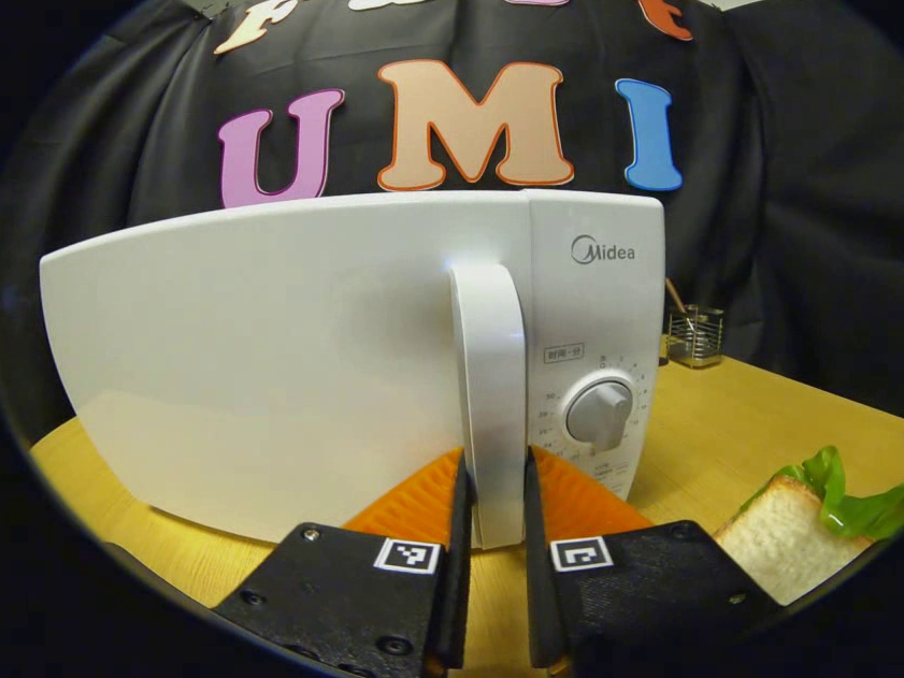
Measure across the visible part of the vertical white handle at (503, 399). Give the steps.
Actual span ≈ 2.0 cm
Edge pixels: (462, 403), (526, 397)
Span in pixels = √((526 − 462)² + (403 − 397)²) = 64 px
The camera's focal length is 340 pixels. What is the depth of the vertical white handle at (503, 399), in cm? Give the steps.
Depth = focal length × actual span / span in pixels = 340 × 2.0 / 64 = 10.6 cm
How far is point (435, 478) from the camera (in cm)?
10.7
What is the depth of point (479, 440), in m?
0.106
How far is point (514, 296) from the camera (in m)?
0.108
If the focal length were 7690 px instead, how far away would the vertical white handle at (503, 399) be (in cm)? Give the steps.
Depth = focal length × actual span / span in pixels = 7690 × 2.0 / 64 = 240.3 cm
